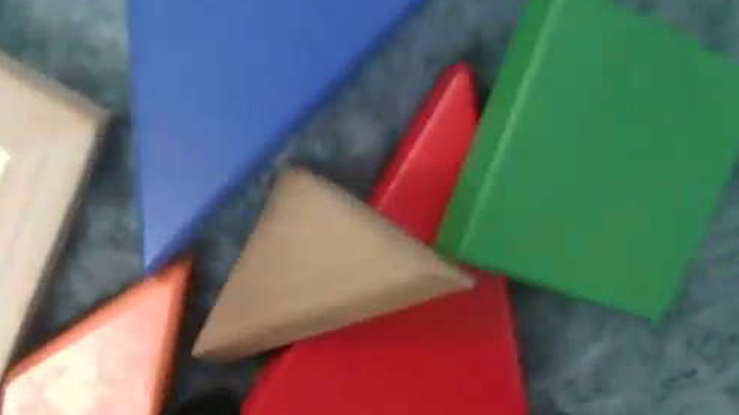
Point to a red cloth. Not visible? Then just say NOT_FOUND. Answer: NOT_FOUND
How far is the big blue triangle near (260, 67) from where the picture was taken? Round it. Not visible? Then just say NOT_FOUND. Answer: It's 9 centimeters away.
